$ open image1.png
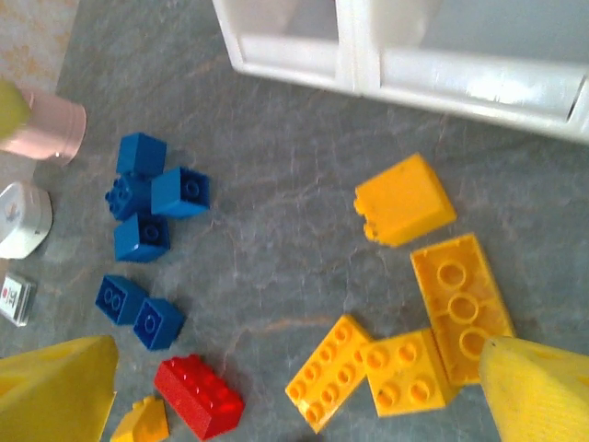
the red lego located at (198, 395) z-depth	0.241 m
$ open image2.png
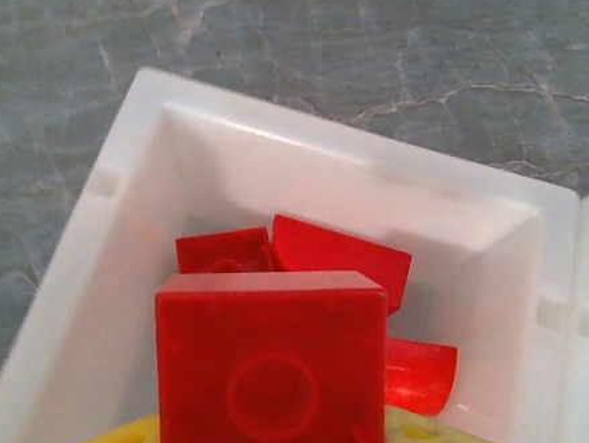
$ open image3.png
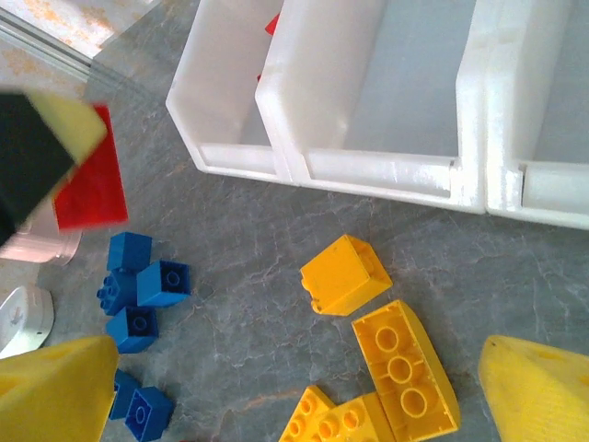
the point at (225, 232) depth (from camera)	0.330 m
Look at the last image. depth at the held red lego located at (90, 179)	0.180 m
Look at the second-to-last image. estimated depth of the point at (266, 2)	0.251 m
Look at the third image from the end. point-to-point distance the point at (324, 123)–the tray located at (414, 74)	0.086 m
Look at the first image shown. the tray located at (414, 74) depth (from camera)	0.182 m
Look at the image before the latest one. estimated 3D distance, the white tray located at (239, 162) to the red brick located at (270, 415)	0.094 m
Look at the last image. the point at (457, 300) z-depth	0.195 m
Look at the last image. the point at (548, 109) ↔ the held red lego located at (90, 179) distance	0.241 m
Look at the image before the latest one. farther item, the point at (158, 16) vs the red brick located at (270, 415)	the point at (158, 16)
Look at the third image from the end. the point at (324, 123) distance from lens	0.258 m
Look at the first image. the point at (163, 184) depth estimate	0.302 m
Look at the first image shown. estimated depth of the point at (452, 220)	0.196 m
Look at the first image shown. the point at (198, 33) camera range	0.373 m
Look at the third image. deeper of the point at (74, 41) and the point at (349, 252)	the point at (74, 41)
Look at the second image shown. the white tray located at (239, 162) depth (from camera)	0.152 m
